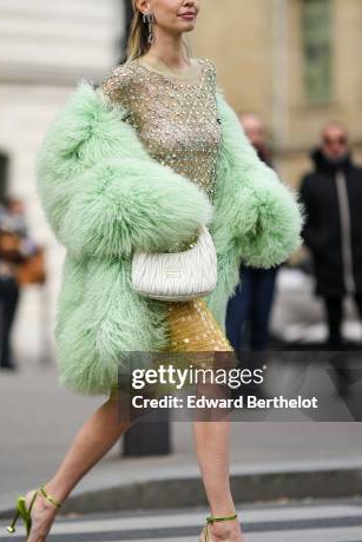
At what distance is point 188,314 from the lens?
4876 mm

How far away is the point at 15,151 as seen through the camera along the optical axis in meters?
22.0

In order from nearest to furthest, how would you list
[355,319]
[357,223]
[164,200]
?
1. [164,200]
2. [357,223]
3. [355,319]

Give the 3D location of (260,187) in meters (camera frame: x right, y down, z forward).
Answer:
(0.24, -0.26, 5.13)

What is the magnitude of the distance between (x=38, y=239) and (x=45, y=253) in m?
2.15

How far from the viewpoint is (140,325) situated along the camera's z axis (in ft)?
16.0

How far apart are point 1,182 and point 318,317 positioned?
8740 millimetres

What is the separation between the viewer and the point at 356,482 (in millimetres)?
7784

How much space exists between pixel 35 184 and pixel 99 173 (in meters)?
0.34

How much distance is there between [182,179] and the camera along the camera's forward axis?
4.88 metres

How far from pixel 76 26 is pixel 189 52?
17.4 metres

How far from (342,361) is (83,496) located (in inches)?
92.7

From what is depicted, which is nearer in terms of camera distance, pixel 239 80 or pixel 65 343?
pixel 65 343

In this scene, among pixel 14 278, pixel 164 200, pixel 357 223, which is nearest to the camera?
pixel 164 200

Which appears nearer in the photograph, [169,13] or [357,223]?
[169,13]

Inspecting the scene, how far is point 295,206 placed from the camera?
522 cm

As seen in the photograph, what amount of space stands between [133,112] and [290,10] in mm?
31320

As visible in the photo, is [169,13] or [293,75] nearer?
[169,13]

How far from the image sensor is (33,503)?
205 inches

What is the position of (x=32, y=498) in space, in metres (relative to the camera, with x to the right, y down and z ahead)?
(-0.47, 0.72, 5.21)

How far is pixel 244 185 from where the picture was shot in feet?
16.9

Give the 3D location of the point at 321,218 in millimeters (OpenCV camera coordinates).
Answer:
(950, -355, 11222)

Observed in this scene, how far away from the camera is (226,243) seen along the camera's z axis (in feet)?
16.8
